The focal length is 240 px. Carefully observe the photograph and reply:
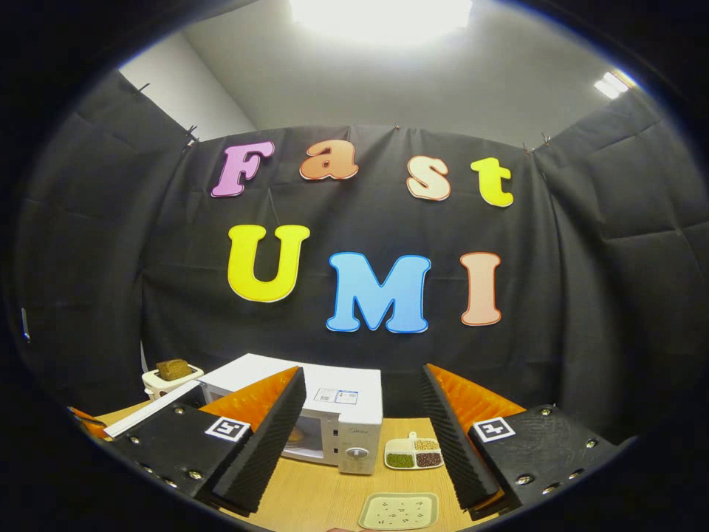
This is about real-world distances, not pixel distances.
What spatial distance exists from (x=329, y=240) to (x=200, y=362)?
75.0 centimetres

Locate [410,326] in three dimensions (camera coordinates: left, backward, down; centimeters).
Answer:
(-18.8, -75.8, 23.1)

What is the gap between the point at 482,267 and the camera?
0.772m

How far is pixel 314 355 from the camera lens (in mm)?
749

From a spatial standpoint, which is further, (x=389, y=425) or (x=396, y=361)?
(x=396, y=361)

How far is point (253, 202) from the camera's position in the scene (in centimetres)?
83.1

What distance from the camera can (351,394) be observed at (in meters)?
0.433

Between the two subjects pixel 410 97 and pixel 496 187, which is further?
pixel 410 97

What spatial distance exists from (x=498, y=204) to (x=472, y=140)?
399mm

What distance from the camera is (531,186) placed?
77.7cm

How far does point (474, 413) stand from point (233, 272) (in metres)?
0.862

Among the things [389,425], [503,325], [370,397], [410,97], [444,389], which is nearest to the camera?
[444,389]

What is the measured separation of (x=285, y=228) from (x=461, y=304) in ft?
2.282

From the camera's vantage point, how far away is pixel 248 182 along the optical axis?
0.848 m

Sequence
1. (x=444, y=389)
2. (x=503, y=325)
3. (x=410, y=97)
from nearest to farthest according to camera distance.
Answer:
1. (x=444, y=389)
2. (x=503, y=325)
3. (x=410, y=97)

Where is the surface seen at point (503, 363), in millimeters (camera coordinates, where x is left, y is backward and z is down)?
(-560, -690, 416)

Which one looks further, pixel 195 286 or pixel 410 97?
pixel 410 97

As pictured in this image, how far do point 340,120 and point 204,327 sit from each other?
215.7cm

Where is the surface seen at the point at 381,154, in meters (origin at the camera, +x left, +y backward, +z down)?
(-0.107, -0.875, -0.524)

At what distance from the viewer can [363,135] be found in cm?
90.1

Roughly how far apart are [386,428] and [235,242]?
888 millimetres

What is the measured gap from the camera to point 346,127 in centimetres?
91.6

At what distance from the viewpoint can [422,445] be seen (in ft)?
1.452
